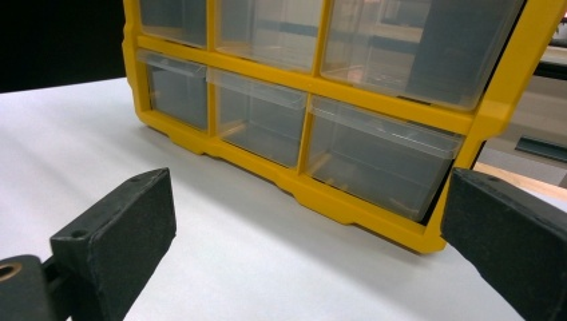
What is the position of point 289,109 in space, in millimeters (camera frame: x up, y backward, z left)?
(47, -270, -6)

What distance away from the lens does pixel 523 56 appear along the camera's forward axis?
0.156 metres

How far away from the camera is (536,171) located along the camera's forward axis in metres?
0.871

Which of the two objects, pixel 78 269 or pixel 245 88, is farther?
pixel 245 88

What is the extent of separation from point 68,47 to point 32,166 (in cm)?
61.7

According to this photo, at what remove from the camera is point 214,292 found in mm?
190

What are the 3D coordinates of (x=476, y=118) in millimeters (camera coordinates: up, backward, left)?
(26, -177, -119)

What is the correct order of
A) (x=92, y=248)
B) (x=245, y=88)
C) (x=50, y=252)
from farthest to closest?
(x=245, y=88) > (x=50, y=252) > (x=92, y=248)

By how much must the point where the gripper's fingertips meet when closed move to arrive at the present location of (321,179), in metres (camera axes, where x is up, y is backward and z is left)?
(-0.012, -0.164, -0.028)

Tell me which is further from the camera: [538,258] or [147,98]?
[147,98]

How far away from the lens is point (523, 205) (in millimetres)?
68

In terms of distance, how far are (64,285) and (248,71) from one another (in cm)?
23.8

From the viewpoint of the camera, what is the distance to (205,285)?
0.194 meters

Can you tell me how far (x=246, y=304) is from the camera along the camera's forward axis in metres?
0.184

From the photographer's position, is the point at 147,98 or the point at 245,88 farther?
the point at 147,98

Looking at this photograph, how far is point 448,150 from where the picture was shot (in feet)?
0.632

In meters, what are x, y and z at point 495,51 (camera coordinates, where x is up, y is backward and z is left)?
(0.064, -0.169, -0.125)

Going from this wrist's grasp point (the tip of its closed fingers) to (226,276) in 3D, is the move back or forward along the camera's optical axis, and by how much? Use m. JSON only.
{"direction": "forward", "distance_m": 0.089}

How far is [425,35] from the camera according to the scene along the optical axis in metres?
0.188

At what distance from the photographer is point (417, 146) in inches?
8.03

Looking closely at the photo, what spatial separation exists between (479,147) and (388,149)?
6.3 centimetres

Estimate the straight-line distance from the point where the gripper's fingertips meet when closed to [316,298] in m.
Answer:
0.118

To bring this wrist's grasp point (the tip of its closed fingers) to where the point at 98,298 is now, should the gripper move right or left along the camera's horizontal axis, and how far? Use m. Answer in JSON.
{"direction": "left", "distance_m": 0.049}

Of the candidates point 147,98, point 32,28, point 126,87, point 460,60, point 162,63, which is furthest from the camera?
point 32,28

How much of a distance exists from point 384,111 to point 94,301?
7.89 inches

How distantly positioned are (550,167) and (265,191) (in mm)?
987

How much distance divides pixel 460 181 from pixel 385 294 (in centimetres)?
14.8
